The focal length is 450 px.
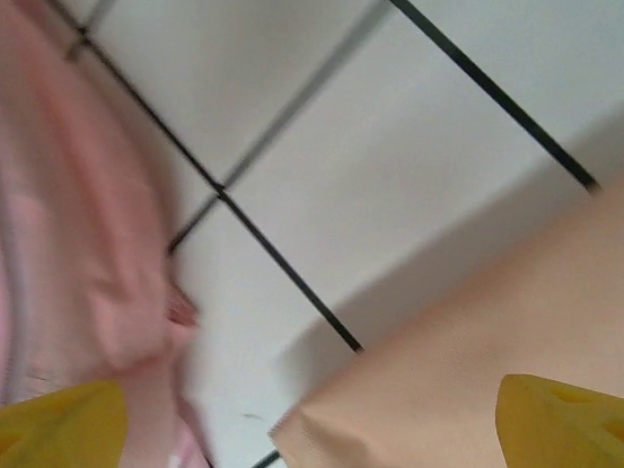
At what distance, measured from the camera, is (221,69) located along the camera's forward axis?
182 millimetres

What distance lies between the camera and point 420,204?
163 millimetres

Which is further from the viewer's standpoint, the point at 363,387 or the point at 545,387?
the point at 363,387

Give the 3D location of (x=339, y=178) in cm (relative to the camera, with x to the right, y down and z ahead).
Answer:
(1.0, -2.1, 17.2)

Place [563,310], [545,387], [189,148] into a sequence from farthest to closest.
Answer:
[189,148], [563,310], [545,387]

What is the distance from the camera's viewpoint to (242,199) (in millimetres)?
186

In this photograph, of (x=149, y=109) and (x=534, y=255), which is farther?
(x=149, y=109)

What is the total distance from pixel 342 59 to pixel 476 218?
76 mm

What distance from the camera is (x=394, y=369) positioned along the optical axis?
157 millimetres

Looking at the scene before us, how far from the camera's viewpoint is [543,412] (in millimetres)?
77

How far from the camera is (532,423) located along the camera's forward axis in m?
0.081

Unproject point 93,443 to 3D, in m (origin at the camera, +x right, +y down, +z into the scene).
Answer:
(-0.041, 0.039, 0.080)

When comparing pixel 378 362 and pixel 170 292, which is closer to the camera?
pixel 378 362

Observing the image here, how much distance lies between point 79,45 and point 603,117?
215 mm

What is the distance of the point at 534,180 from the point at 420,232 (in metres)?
0.041

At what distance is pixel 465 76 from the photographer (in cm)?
15.3

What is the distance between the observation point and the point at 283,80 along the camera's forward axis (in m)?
0.174

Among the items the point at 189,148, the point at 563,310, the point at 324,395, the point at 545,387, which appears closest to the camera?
the point at 545,387

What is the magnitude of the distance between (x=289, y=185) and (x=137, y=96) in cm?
8.3

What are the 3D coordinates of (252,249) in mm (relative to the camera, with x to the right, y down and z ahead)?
(-25, 7, 188)

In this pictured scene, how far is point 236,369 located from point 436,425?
0.088 metres

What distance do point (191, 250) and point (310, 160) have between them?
69 mm

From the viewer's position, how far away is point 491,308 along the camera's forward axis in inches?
5.81
